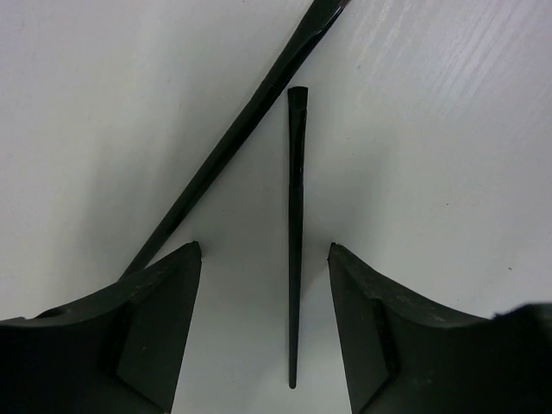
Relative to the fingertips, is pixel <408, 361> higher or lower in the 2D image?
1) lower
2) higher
1
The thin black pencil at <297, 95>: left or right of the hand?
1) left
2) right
2
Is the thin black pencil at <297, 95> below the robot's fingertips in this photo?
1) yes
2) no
2
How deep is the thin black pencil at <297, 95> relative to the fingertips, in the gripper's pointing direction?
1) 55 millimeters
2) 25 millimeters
2
